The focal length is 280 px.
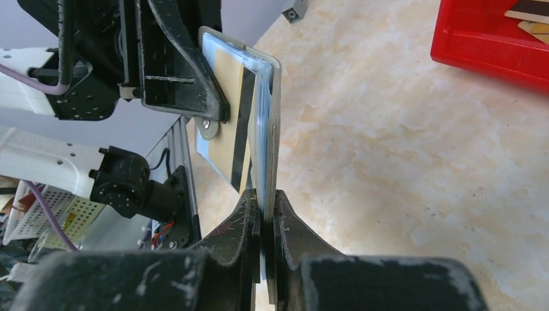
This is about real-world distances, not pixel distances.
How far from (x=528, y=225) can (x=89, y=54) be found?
1.260ft

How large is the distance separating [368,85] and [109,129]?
643mm

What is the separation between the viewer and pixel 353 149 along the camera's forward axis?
30.8 centimetres

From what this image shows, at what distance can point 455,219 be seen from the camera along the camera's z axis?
21.1cm

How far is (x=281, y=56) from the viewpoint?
0.523m

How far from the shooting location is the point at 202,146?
0.222 metres

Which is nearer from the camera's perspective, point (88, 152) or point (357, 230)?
point (357, 230)

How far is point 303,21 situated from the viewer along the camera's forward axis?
0.526 m

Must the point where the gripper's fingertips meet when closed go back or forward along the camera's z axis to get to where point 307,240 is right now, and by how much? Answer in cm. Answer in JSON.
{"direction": "back", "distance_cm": 6.7}

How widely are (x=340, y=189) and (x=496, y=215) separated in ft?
0.437

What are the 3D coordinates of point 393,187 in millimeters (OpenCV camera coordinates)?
(110, 28, 257)

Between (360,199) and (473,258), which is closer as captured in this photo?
(473,258)

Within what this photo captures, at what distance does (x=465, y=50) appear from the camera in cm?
22.8

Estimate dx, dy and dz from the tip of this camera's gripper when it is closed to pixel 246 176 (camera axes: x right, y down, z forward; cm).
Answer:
(-1.4, -0.8, 2.9)

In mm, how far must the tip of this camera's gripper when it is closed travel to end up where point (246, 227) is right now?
57

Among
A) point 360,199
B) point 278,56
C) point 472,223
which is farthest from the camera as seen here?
point 278,56

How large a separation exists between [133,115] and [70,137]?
0.156 m

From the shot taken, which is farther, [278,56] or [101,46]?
[278,56]

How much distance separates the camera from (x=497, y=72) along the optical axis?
0.211 m

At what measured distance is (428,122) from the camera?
263 millimetres

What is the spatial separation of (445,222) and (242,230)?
192mm

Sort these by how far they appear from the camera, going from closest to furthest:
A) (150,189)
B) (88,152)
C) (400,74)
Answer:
(400,74), (88,152), (150,189)

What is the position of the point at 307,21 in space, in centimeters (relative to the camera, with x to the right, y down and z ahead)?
(6.1, -25.4, 52.0)

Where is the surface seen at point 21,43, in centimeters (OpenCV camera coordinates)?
(-50.1, -22.4, 54.8)

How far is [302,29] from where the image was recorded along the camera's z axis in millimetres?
517

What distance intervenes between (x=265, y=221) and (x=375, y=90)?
0.882 ft

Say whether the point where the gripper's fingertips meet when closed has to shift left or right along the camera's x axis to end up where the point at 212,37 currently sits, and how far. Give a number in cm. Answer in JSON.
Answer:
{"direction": "left", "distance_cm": 3.6}
